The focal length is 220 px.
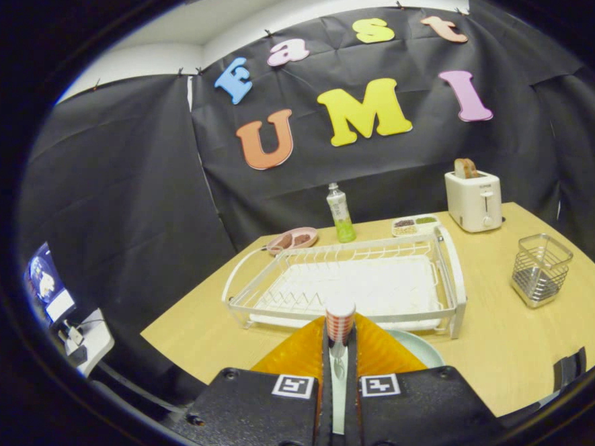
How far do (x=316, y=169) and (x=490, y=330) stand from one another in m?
0.89

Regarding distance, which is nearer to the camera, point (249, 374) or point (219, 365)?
point (249, 374)

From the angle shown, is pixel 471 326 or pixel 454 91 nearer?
pixel 471 326

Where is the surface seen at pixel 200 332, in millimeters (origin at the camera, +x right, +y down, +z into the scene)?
(-243, 280, 401)

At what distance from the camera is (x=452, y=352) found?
0.562 ft

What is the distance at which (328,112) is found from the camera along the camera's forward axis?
824 millimetres

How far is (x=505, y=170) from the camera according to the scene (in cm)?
54.7

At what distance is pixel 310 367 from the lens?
7.6 centimetres

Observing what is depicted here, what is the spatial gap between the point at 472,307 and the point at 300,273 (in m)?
0.41

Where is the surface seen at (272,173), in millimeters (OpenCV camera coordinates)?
(-125, -269, 1011)

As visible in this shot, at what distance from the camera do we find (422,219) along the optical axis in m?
0.67

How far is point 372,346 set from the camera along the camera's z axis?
8.8 centimetres

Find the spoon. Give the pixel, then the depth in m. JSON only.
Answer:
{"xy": [339, 321], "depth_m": 0.094}

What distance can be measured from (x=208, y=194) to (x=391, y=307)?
1.06 metres

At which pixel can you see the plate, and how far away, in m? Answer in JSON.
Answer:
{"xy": [422, 348], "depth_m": 0.181}

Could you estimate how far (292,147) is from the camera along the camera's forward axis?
93.6 centimetres

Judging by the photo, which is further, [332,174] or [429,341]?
[332,174]

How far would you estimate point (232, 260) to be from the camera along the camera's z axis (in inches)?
35.73

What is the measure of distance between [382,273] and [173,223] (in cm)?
93.3

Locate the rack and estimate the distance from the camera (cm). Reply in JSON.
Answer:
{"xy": [347, 284], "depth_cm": 43.2}
